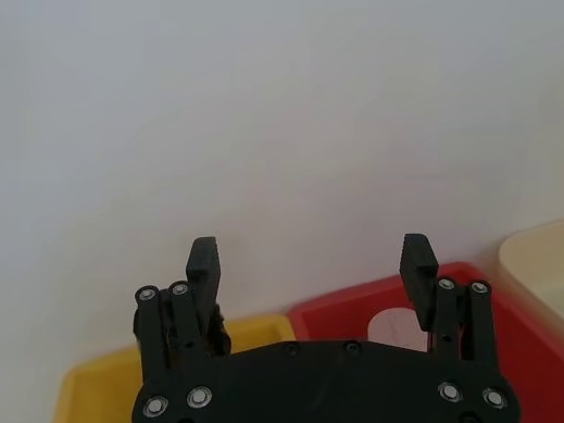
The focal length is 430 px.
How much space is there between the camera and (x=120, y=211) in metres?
0.290

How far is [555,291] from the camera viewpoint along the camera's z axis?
1.482 feet

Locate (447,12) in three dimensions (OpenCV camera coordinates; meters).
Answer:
(0.120, -0.145, 0.305)

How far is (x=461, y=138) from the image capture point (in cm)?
35.4

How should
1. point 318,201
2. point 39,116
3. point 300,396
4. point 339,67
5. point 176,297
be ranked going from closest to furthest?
point 300,396 < point 176,297 < point 39,116 < point 339,67 < point 318,201

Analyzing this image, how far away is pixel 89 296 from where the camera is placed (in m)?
0.318

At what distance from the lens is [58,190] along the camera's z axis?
272mm

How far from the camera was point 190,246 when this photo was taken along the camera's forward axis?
31.5cm

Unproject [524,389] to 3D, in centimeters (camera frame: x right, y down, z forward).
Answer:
(19.7, 14.5, 33.7)

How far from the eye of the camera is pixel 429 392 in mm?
100

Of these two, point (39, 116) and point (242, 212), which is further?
point (242, 212)

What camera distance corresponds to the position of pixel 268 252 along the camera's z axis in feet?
1.098

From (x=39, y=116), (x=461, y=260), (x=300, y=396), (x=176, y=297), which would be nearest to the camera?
(x=300, y=396)

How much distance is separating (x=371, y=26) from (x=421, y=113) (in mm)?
80

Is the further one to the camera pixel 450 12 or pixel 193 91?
pixel 450 12

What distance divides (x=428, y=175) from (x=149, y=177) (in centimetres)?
22.4

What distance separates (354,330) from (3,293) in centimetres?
27.5

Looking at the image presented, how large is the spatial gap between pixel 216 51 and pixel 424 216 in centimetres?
22.2

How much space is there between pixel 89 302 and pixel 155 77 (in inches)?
6.84

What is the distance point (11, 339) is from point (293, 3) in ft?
1.015

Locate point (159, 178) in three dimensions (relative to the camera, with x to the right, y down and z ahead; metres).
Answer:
(-0.081, -0.022, 0.286)

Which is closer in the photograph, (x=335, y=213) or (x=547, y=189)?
(x=335, y=213)

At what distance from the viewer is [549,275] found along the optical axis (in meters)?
0.441
